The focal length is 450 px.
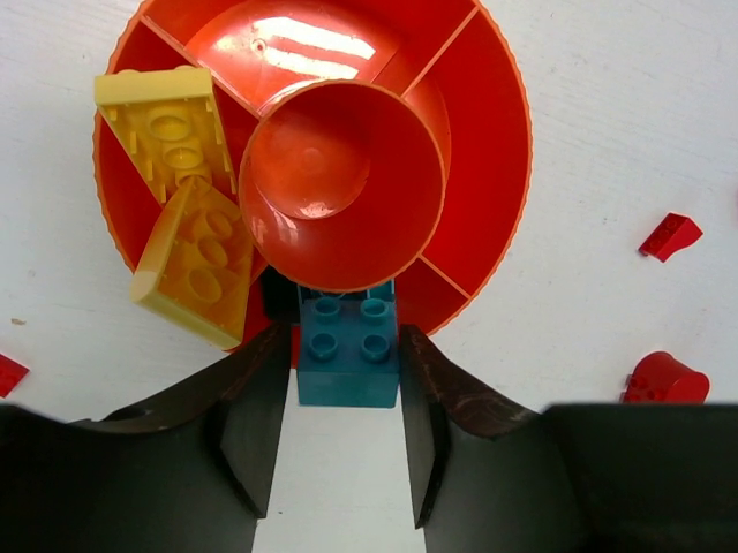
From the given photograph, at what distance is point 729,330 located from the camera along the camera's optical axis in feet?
1.17

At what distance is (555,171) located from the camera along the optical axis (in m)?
0.28

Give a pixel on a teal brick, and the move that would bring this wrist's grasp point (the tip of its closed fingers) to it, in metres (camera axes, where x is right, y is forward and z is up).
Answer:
(348, 351), offset (0.002, -0.004, -0.006)

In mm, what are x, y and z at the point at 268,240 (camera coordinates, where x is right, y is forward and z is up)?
(-29, 141, 13)

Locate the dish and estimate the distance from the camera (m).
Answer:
(490, 138), 0.180 m

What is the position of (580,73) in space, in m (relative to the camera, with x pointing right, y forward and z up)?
(0.127, 0.257, 0.119)

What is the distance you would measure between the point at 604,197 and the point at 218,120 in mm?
252

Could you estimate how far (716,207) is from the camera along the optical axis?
0.31m

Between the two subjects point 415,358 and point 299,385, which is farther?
point 299,385

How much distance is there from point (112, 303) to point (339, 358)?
166mm

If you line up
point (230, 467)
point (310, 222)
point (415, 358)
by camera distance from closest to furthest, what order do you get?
point (230, 467) < point (415, 358) < point (310, 222)

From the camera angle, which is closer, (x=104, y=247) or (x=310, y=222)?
(x=310, y=222)

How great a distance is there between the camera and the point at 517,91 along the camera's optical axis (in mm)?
157

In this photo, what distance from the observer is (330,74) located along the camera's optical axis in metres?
0.21

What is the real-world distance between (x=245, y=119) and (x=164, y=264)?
54 mm

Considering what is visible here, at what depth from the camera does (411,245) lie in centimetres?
14.8

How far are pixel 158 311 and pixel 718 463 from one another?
0.418ft

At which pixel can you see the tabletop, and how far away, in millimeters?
(623,104), 270 millimeters

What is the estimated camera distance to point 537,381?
1.090 feet

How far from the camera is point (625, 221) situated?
300 mm
